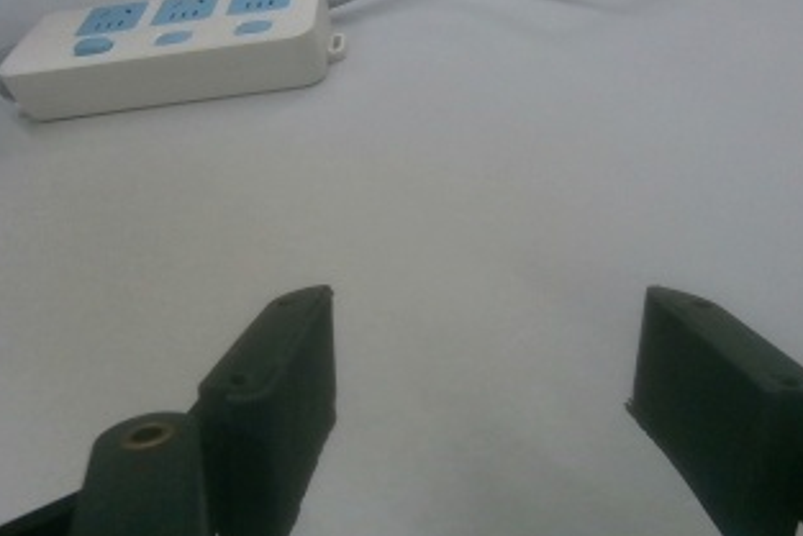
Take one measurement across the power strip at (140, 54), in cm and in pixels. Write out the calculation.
Real size ≈ 16.5 cm
Edge pixels: (1, 75), (329, 27)
Size in pixels = √((329 − 1)² + (75 − 27)²) = 331 px
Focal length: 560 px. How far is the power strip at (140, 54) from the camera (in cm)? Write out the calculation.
Distance from the camera = focal length × real size / size in pixels = 560 × 16.5 / 331 = 27.9 cm
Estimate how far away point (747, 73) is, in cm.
26.1
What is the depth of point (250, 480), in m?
0.07
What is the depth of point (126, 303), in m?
0.21
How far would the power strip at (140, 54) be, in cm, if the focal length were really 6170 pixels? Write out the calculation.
Distance from the camera = focal length × real size / size in pixels = 6170 × 16.5 / 331 = 307.6 cm
